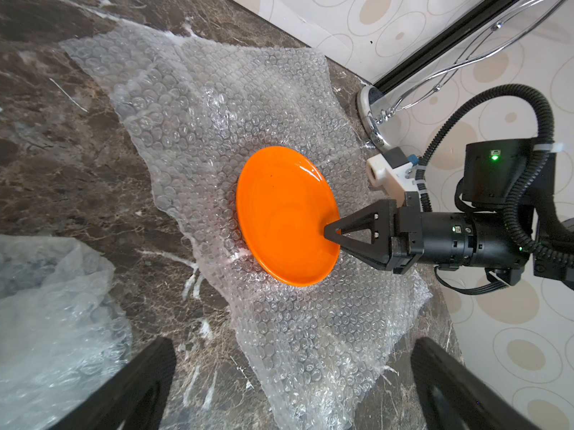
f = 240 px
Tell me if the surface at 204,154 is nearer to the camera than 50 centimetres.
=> yep
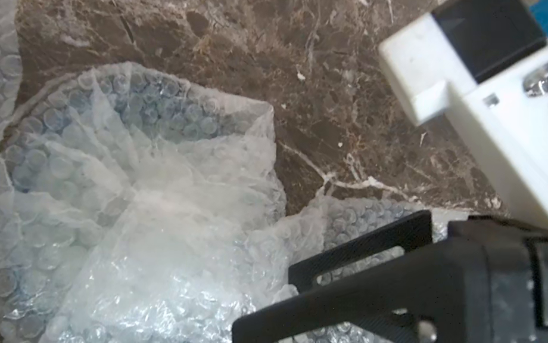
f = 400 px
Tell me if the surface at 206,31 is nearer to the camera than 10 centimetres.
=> nope
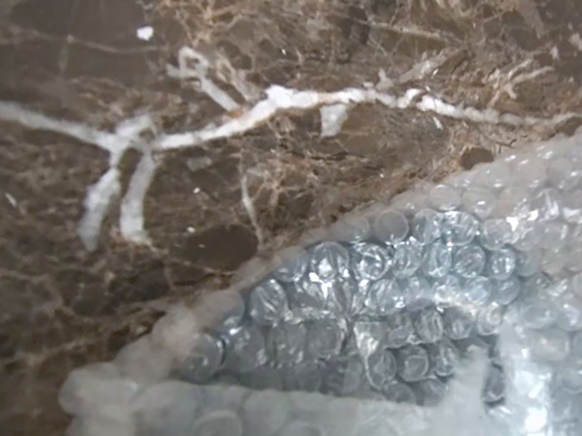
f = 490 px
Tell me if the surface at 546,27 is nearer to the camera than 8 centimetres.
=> nope
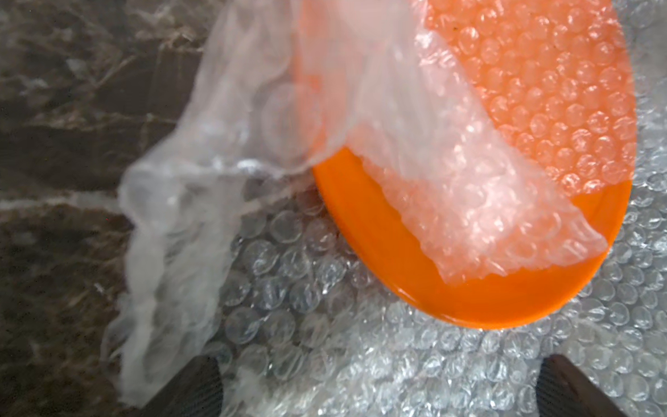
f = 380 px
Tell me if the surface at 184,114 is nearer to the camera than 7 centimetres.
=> nope
